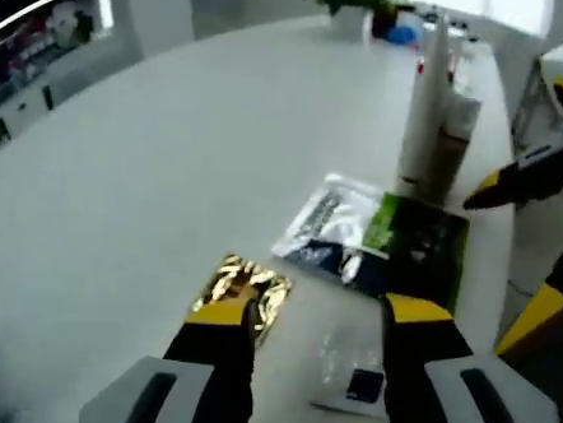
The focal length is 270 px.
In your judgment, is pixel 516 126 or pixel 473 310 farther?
pixel 516 126

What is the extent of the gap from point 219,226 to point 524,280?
136.5cm

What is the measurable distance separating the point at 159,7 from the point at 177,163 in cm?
261.6

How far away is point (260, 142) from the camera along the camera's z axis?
34.9 centimetres

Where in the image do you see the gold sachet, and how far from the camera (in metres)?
(243, 288), 0.210 metres

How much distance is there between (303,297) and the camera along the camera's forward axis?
0.200 meters

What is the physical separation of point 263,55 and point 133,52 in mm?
2232

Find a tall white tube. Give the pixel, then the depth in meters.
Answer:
(429, 106), 0.172 meters

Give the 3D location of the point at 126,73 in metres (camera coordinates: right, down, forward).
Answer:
(-0.545, -0.449, 0.727)

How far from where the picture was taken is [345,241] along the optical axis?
22.9 cm

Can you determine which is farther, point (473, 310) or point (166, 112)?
point (166, 112)

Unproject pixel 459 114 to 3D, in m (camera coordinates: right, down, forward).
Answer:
(0.145, -0.077, 0.177)

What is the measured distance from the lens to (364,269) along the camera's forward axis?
209 millimetres

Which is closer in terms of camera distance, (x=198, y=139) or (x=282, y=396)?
(x=282, y=396)

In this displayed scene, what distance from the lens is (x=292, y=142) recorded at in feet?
1.124

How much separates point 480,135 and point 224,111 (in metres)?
0.426

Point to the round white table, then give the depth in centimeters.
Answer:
(129, 176), 32.2 centimeters

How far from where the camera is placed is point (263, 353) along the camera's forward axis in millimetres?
172

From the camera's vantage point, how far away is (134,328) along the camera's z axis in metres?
0.185

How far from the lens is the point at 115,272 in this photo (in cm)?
22.3
